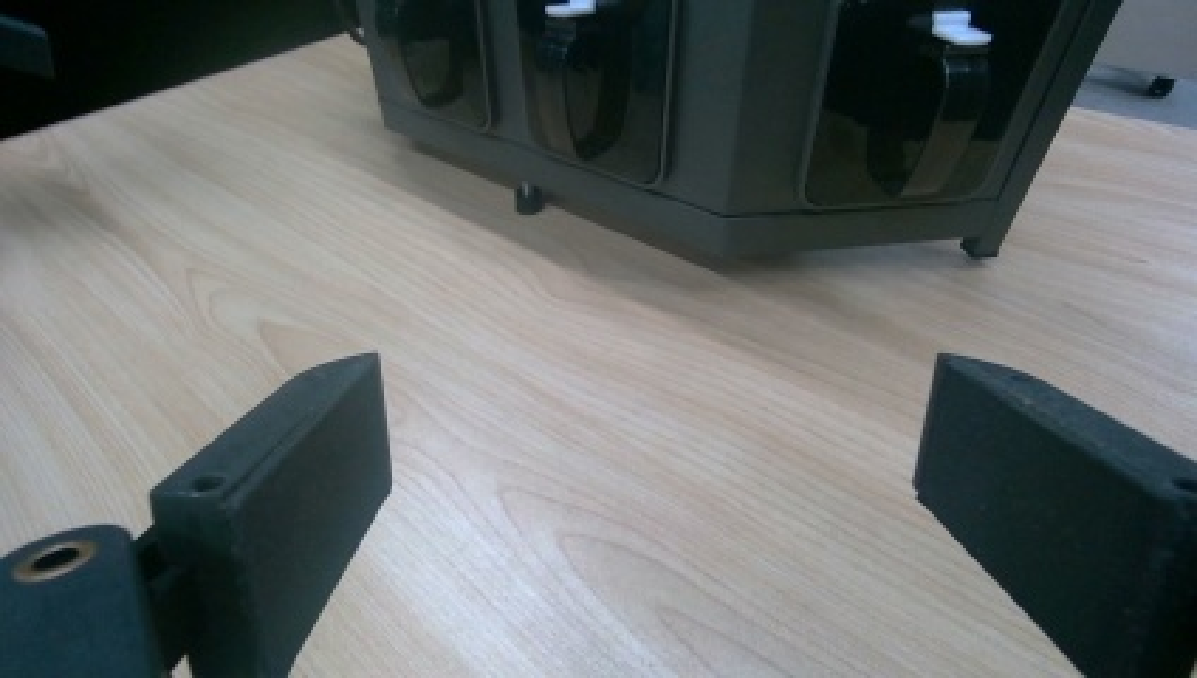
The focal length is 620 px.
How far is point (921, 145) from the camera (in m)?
0.17
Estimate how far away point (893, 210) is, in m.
0.21
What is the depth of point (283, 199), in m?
0.29
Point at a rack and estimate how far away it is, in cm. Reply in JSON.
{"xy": [735, 156], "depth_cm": 18.7}
